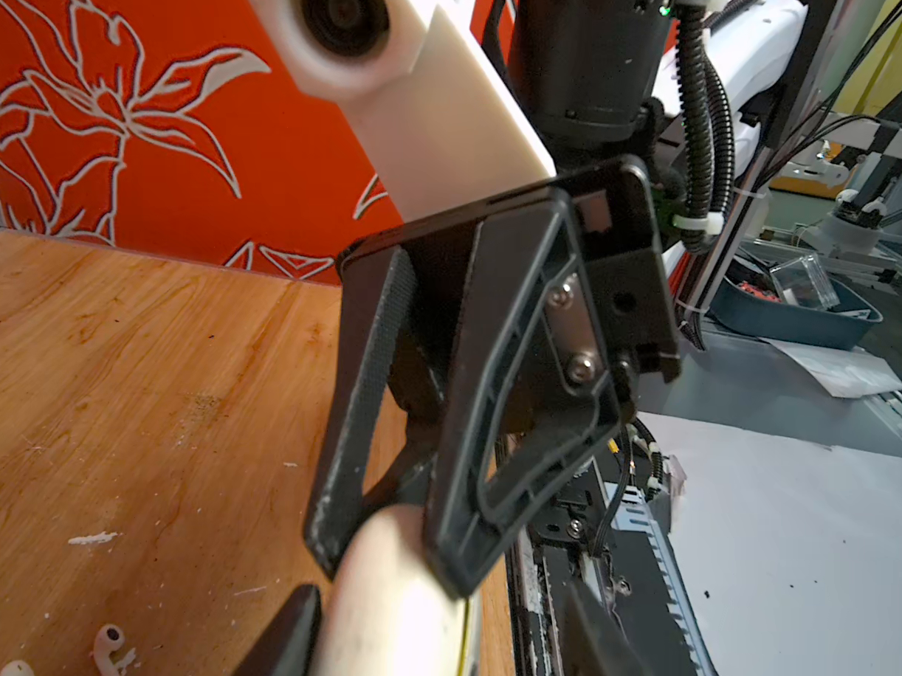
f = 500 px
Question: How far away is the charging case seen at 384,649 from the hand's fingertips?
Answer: About 0.7 inches

